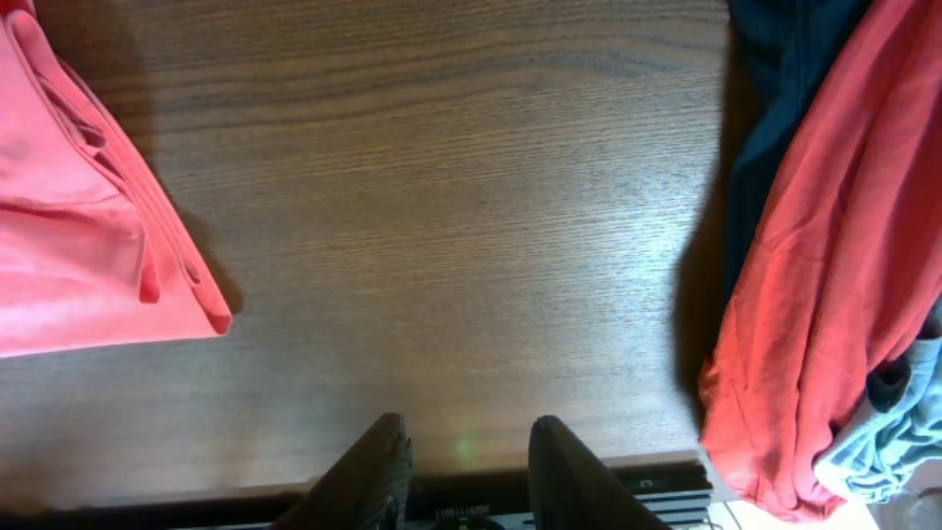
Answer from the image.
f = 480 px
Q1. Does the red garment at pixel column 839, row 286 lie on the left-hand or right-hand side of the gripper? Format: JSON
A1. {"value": "right"}

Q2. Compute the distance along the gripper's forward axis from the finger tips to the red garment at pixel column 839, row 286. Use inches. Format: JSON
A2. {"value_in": 5.1}

